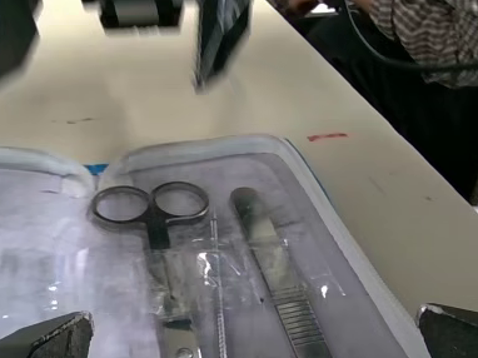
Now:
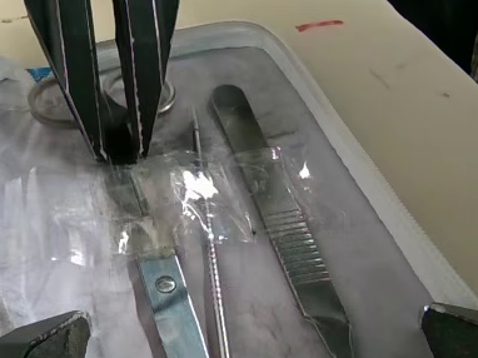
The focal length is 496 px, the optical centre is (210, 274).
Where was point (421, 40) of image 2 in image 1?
[412, 149]
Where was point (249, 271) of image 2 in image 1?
[257, 330]
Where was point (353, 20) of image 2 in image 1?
[355, 134]
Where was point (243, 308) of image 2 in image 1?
out of view
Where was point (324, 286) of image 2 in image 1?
[319, 344]
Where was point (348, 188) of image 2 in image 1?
[341, 267]
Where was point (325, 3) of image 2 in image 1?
[332, 118]
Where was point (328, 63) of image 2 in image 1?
[332, 167]
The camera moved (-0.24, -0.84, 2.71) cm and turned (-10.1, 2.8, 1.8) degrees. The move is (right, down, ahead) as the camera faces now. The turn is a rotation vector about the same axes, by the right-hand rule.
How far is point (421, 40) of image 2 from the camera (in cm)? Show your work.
Match in image 1: (412, 149)
Lens distortion: small
Without the rotation = (412, 149) rotated by (10.1, -2.8, -1.8) degrees = (390, 48)
Disparity in x = 390 - 421 = -31 px
Pixels from centre = 390 - 210 = 180 px
Depth = (focal length × move right - pixels from centre × move ahead) / disparity = (496 × (-0.24) - 180 × 2.71) / (-31) = (-119.04 - 487.8) / (-31) = -606.84 / (-31) = 19.6 cm
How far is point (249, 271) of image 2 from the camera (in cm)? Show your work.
Match in image 1: (257, 330)
Lens distortion: small
Without the rotation = (257, 330) rotated by (10.1, -2.8, -1.8) degrees = (233, 241)
Disparity in y = 241 - 271 = -30 px
Pixels from centre = 241 - 274 = -33 px
Depth = (focal length × move down - pixels from centre × move ahead) / disparity = (496 × (-0.84) - (-33) × 2.71) / (-30) = (-416.64 - (-89.43)) / (-30) = -327.21 / (-30) = 10.9 cm
